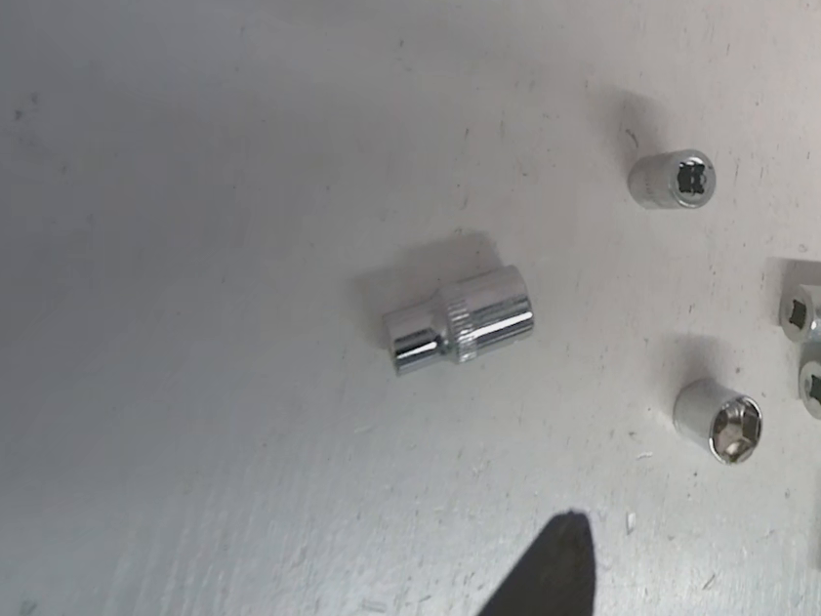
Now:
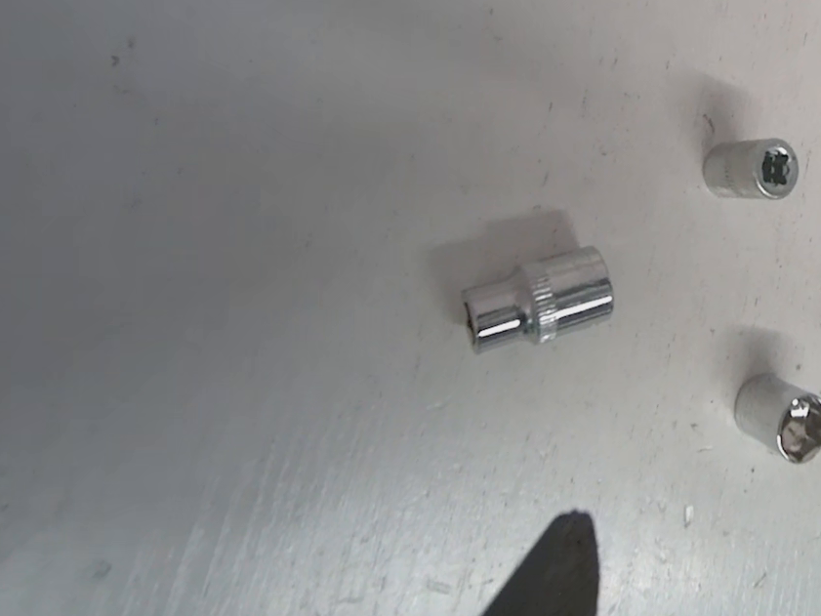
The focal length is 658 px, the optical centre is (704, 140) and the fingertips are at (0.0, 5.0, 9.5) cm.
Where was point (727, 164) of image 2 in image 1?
[647, 177]
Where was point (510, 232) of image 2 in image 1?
[431, 256]
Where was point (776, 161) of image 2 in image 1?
[694, 172]
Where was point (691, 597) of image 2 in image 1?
[638, 603]
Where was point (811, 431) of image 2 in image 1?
[747, 432]
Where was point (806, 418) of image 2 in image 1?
[743, 419]
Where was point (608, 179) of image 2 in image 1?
[530, 198]
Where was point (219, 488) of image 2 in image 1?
[143, 521]
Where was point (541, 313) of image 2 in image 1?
[458, 334]
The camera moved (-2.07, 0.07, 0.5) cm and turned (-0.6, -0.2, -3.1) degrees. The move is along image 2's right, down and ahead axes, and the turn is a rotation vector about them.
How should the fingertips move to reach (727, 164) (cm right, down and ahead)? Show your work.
Same point in image 1: (647, 177)
Lens distortion: small
With the camera's turn undone = (647, 177) rotated by (0.6, 0.2, 3.1) degrees = (648, 167)
Disparity in x = 648 - 727 = -79 px
Pixels from centre = 648 - 704 = -56 px
Depth = (focal length * move right - pixels from centre * move ahead) / disparity = (658 * (-2.07) - (-56) * 0.5) / (-79) = (-1362.06 - (-28)) / (-79) = -1334.06 / (-79) = 16.9 cm
Right of the camera = (x - centre x) * depth / focal length = (727 - 704) * 16.9 / 658 = 0.6 cm
Down from the camera = (y - centre y) * depth / focal length = (164 - 140) * 16.9 / 658 = 0.6 cm
From the fingertips = (right, down, depth) - fingertips = (0.6, 0.6, 16.9) - (0.0, 5.0, 9.5) = (0.6, -4.4, 7.4) cm
Is that point where the fingertips would close? no
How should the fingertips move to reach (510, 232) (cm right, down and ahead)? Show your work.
Same point in image 1: (431, 256)
Lens distortion: small
With the camera's turn undone = (431, 256) rotated by (0.6, 0.2, 3.1) degrees = (428, 234)
Disparity in x = 428 - 510 = -82 px
Pixels from centre = 428 - 704 = -276 px
Depth = (focal length * move right - pixels from centre * move ahead) / disparity = (658 * (-2.07) - (-276) * 0.5) / (-82) = (-1362.06 - (-138)) / (-82) = -1224.06 / (-82) = 14.9 cm
Right of the camera = (x - centre x) * depth / focal length = (510 - 704) * 14.9 / 658 = -4.4 cm
Down from the camera = (y - centre y) * depth / focal length = (232 - 140) * 14.9 / 658 = 2.1 cm
From the fingertips = (right, down, depth) - fingertips = (-4.4, 2.1, 14.9) - (0.0, 5.0, 9.5) = (-4.4, -2.9, 5.4) cm
Is that point where the fingertips would close? no
